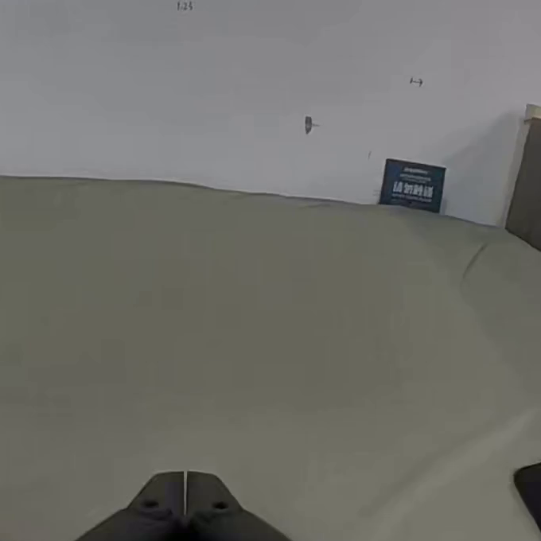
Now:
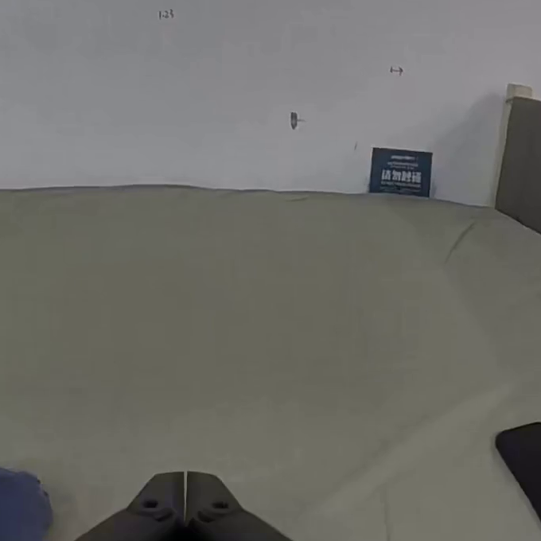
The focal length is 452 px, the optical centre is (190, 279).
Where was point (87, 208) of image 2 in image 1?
[90, 200]
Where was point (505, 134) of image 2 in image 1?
[521, 155]
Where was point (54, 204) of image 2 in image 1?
[56, 195]
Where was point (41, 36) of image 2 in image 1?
[54, 20]
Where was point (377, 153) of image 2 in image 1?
[390, 164]
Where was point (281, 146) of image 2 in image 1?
[291, 151]
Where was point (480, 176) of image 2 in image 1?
[492, 195]
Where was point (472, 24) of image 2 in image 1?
[496, 41]
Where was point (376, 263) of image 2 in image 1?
[391, 280]
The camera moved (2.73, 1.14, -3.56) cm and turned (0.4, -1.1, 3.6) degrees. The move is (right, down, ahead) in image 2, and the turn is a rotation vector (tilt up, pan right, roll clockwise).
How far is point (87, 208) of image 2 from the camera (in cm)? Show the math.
Match in image 1: (90, 200)
Lens distortion: small
Without the rotation = (90, 200) rotated by (-0.4, 1.1, -3.6) degrees = (95, 210)
Shift in x = 95 - 87 = 8 px, too small to triangulate
Depth by eye ≈ 104.0 cm
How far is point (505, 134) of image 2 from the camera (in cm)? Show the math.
Match in image 1: (521, 155)
Lens distortion: too large to triangulate
Depth by eye ≈ 98.7 cm
